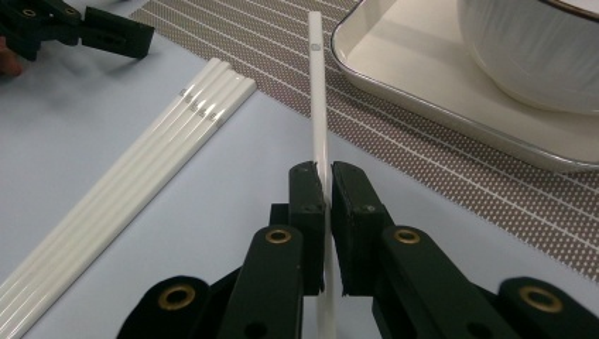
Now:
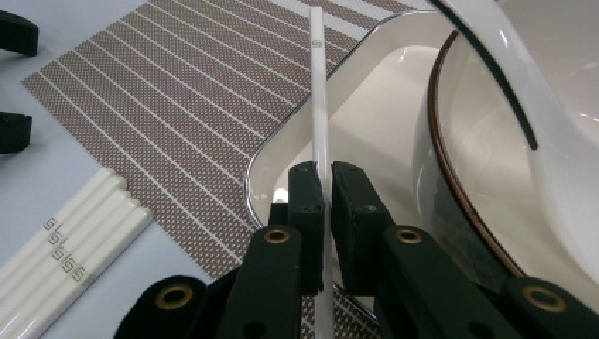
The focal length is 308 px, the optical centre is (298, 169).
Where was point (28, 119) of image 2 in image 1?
[152, 29]
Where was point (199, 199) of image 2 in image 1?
[290, 73]
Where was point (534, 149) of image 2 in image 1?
out of view
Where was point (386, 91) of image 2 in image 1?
out of view
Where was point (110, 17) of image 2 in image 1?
out of view
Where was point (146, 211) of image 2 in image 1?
[252, 79]
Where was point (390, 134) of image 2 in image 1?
[431, 20]
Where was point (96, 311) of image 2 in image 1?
[227, 142]
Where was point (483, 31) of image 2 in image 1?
out of view
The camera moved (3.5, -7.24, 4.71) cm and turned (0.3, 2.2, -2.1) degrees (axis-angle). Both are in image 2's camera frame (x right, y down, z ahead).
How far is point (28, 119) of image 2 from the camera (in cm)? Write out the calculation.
In image 1: (152, 29)
Lens distortion: small
With the camera's turn undone = (152, 29) rotated by (-0.3, -2.2, 2.1) degrees = (143, 23)
Disparity in x = 143 − 28 = 115 px
Pixels from centre = 143 − 298 = -155 px
Depth = (focal length × move right − pixels from centre × move ahead) ÷ disparity = (308 × 3.5 − (-155) × 4.71) ÷ 115 = (1078 − (-730.05)) ÷ 115 = 1808.05 ÷ 115 = 15.7 cm
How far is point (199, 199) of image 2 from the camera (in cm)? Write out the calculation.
In image 1: (290, 73)
Lens distortion: small
With the camera's turn undone = (290, 73) rotated by (-0.3, -2.2, 2.1) degrees = (282, 74)
Disparity in y = 74 − 199 = -125 px
Pixels from centre = 74 − 169 = -95 px
Depth = (focal length × move down − pixels from centre × move ahead) ÷ disparity = (308 × (-7.24) − (-95) × 4.71) ÷ (-125) = (-2229.92 − (-447.45)) ÷ (-125) = -1782.47 ÷ (-125) = 14.3 cm
